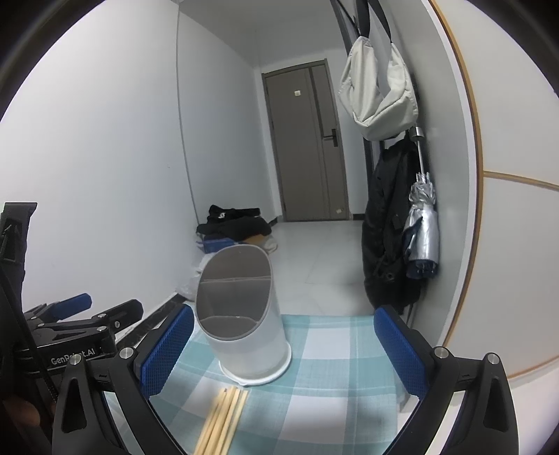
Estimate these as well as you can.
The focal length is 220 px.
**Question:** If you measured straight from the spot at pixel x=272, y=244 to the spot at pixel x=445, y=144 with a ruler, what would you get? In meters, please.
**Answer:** 1.682 m

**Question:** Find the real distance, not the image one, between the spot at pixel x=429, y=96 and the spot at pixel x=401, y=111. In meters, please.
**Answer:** 0.075 m

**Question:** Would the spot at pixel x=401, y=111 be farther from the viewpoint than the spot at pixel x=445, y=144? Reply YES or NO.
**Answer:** YES

